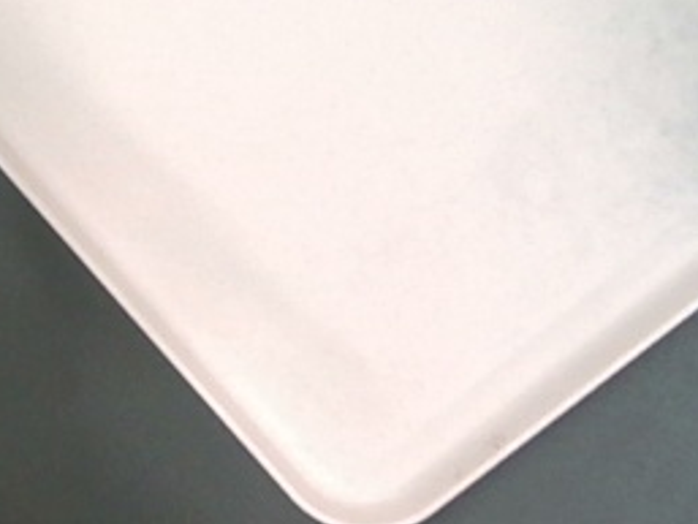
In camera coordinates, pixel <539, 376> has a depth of 381 millimetres.
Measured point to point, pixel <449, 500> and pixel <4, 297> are 179 millimetres apart.
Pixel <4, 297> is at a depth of 378 millimetres.
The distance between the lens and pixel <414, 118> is 371 millimetres.
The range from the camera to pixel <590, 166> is 373 millimetres.
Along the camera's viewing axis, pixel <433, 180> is 373 millimetres out.
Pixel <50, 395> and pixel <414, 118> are 167 millimetres apart.
